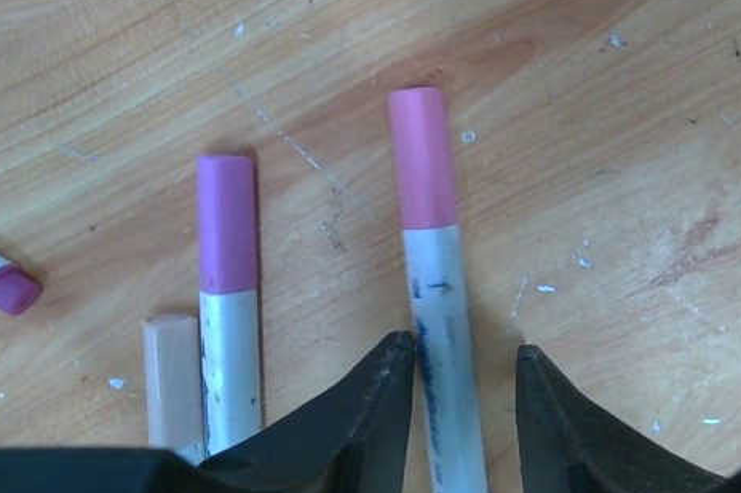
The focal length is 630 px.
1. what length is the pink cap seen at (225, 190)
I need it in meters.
0.030 m
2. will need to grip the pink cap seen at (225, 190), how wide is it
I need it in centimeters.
1.2 cm
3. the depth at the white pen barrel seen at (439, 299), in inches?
5.5 in
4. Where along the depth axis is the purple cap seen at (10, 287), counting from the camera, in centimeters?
13.8 cm
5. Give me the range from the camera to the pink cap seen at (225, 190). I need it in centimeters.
13.5 cm
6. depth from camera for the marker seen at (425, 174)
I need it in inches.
5.4 in
